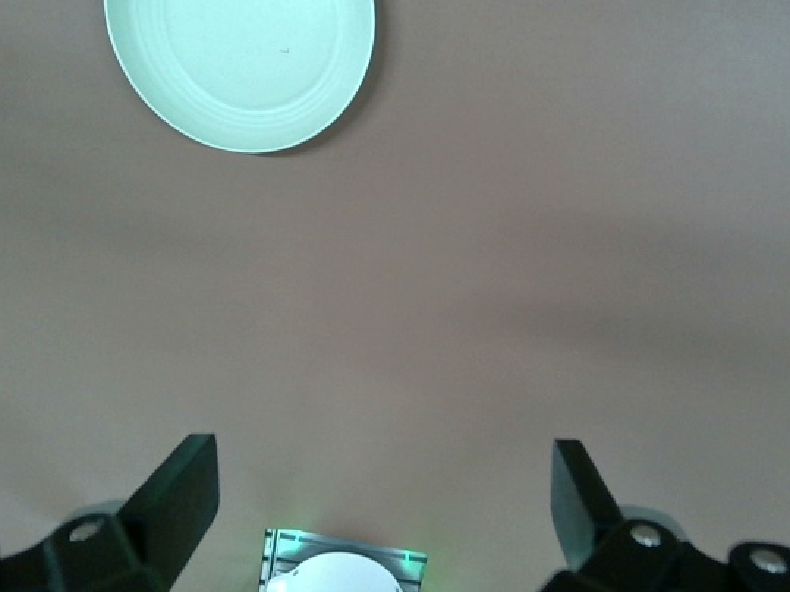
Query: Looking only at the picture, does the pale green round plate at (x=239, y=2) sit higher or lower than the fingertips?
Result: Higher.
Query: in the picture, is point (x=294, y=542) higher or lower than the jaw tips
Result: Lower.
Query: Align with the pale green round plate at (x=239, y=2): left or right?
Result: Left.
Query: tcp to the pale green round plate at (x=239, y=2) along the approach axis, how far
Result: 351 mm.
